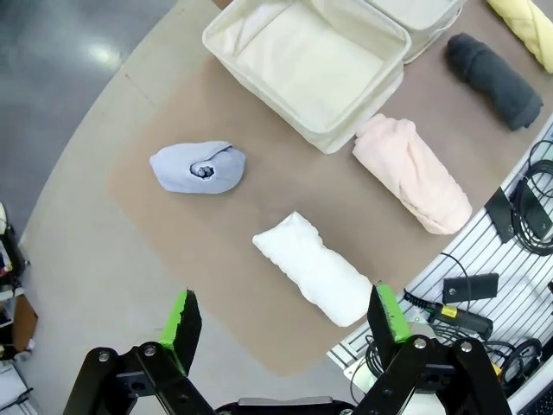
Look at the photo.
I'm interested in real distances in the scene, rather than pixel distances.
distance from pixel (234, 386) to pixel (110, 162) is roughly 146 centimeters
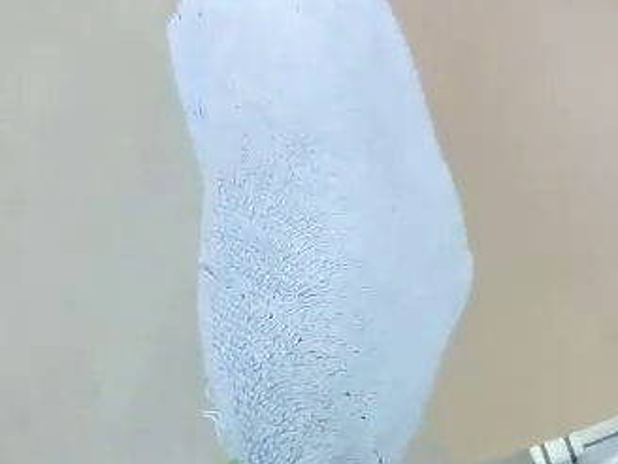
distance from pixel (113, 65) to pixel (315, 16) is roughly 145 centimeters
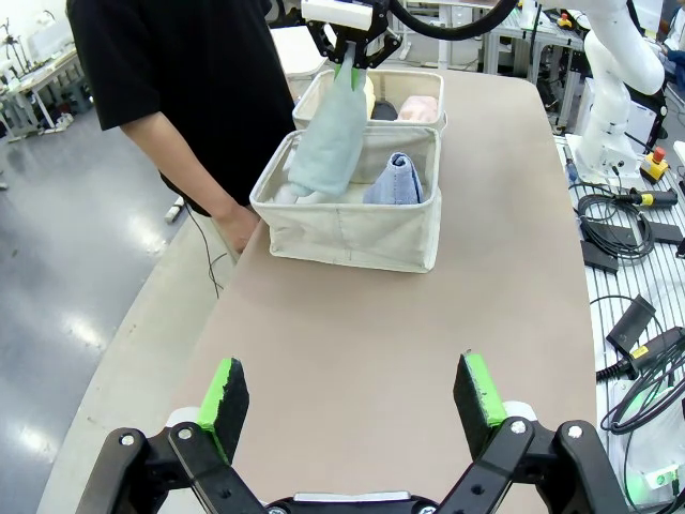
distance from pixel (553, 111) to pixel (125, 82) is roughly 267 centimeters
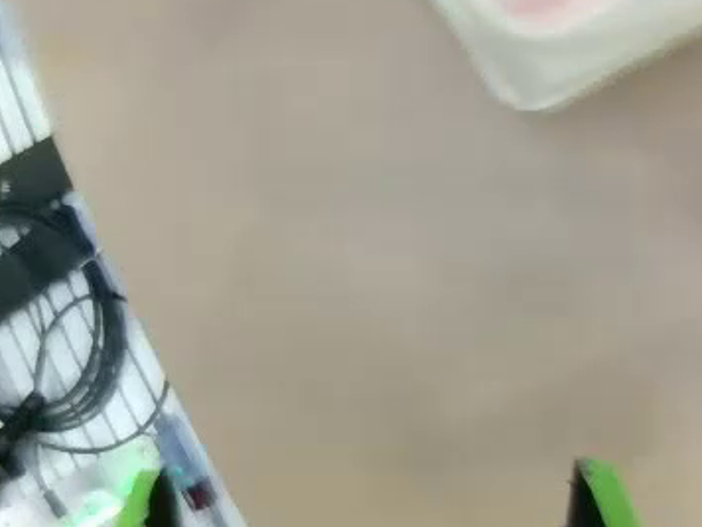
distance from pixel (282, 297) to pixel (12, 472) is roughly 40 centimeters
